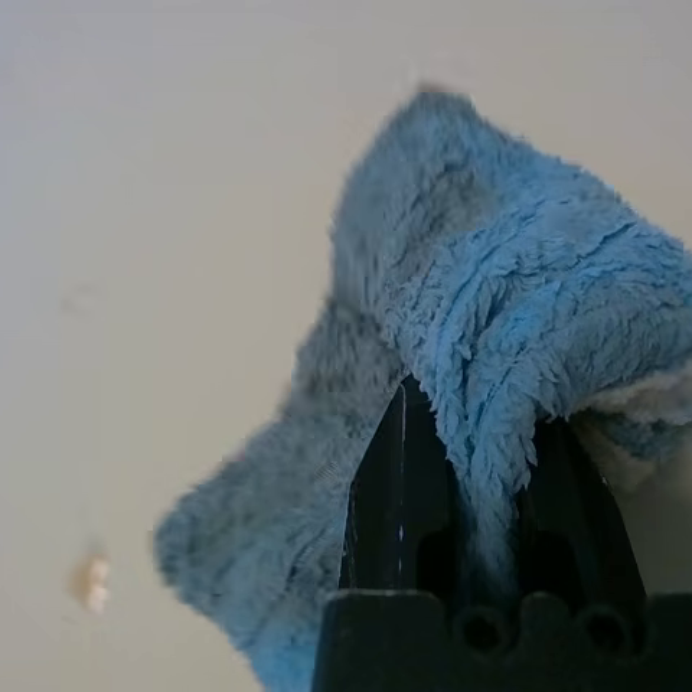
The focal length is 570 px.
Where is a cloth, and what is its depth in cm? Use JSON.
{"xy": [498, 277], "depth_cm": 10.0}
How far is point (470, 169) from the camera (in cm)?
11.8
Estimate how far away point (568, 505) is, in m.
0.080
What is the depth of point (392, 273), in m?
0.119
